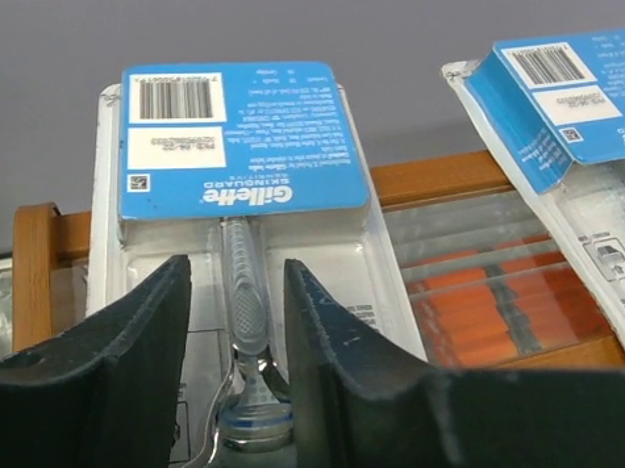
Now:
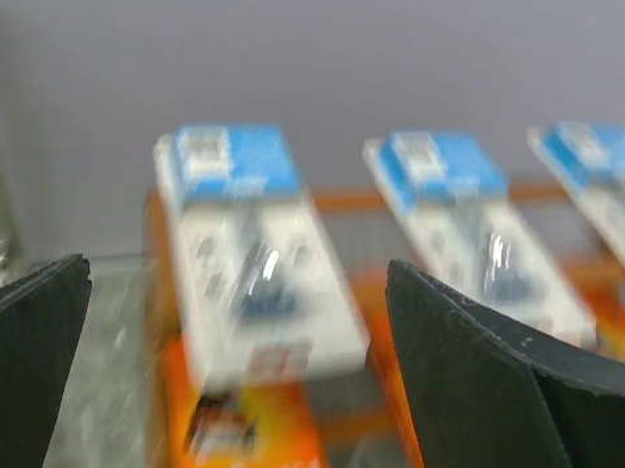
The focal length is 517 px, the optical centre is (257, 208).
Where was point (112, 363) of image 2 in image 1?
hidden
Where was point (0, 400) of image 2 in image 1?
on the gripper
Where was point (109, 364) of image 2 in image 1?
hidden
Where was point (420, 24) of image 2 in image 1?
out of view
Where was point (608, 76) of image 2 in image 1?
out of view
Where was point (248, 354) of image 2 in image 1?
out of view
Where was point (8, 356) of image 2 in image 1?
on the gripper
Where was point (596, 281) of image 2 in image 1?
out of view
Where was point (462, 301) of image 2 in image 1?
on the gripper
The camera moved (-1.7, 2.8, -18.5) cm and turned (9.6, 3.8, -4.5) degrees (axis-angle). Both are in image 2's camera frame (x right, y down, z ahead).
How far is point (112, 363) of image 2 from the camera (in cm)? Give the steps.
Match in image 1: hidden, so can't triangulate
Depth by eye: about 58.0 cm
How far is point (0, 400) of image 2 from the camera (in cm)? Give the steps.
Match in image 1: it moves with the camera, so can't triangulate
Depth by eye: about 9.9 cm
